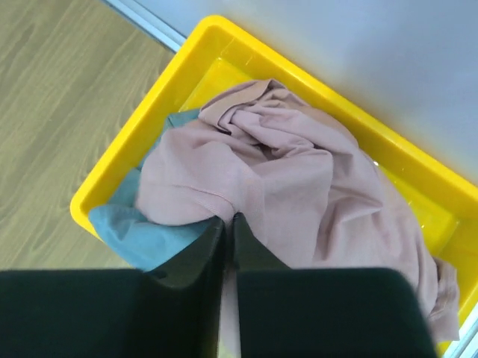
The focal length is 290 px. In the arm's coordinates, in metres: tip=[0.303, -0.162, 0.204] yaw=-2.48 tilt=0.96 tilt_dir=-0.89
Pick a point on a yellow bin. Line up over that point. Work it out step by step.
Yellow bin: at (219, 56)
Spot straight below the gripper: (239, 211)
Error right in the image: about -0.021 m
Error up in the image: about 0.181 m
Image right, in the arm's axes = (cos(yaw), sin(yaw)) = (cos(-2.48), sin(-2.48)) = (-0.789, -0.614)
Image up, in the arm's axes = (-sin(yaw), cos(yaw)) = (0.614, -0.789)
Move = error right * image right + error up * image up = -0.021 * (-0.789, -0.614) + 0.181 * (0.614, -0.789) = (0.128, -0.130) m
Goal = tip + move = (0.303, -0.162) + (0.128, -0.130) = (0.431, -0.292) m
Length of the move = sqrt(0.128^2 + (-0.130)^2) = 0.182 m
Already lined up (within 0.02 m)? 0.182 >= 0.02, so no
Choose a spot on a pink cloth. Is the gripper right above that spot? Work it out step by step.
Pink cloth: at (297, 199)
Spot straight below the gripper: (239, 211)
Error right in the image: about 0.046 m
Error up in the image: about 0.011 m
Image right, in the arm's axes = (cos(yaw), sin(yaw)) = (cos(-2.48), sin(-2.48)) = (-0.789, -0.614)
Image up, in the arm's axes = (-sin(yaw), cos(yaw)) = (0.614, -0.789)
Move = error right * image right + error up * image up = 0.046 * (-0.789, -0.614) + 0.011 * (0.614, -0.789) = (-0.030, -0.037) m
Goal = tip + move = (0.303, -0.162) + (-0.030, -0.037) = (0.273, -0.199) m
Length of the move = sqrt((-0.030)^2 + (-0.037)^2) = 0.048 m
Lined up (within 0.02 m)? 0.048 >= 0.02, so no
